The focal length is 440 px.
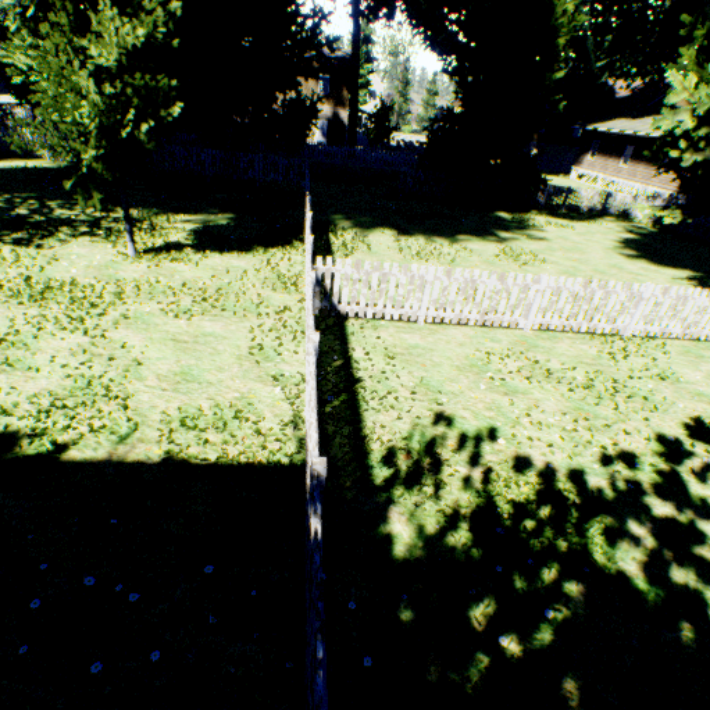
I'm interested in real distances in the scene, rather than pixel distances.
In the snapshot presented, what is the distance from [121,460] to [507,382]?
20.6ft

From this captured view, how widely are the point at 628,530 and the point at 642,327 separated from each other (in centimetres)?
688

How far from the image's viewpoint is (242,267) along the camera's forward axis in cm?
1192

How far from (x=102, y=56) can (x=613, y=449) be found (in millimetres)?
11239

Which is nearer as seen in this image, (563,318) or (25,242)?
(563,318)

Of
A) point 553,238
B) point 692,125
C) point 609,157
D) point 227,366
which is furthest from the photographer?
point 609,157

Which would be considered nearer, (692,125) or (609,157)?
(692,125)

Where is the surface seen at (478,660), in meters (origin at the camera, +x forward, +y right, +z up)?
(3.70, 1.07, -2.66)

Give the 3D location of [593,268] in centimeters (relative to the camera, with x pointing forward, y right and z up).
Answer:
(1596, 838, 297)

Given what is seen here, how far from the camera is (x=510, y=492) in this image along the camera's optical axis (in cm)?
554

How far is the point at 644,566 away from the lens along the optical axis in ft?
15.7

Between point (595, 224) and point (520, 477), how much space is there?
74.5 feet

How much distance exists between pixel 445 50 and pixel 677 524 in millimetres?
43861

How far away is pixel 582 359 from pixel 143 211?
15709mm

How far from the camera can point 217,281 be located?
10.8 meters

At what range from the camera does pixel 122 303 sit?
29.8 ft

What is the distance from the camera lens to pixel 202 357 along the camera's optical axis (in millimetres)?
7633

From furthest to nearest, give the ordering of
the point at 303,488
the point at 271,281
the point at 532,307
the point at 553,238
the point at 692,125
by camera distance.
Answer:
1. the point at 553,238
2. the point at 692,125
3. the point at 271,281
4. the point at 532,307
5. the point at 303,488

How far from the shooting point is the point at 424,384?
25.3 feet

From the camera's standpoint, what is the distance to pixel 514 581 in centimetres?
443

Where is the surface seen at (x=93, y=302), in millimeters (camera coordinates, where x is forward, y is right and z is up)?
(8878, -5201, 1026)

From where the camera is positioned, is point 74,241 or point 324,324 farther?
point 74,241

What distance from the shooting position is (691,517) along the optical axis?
18.2 ft
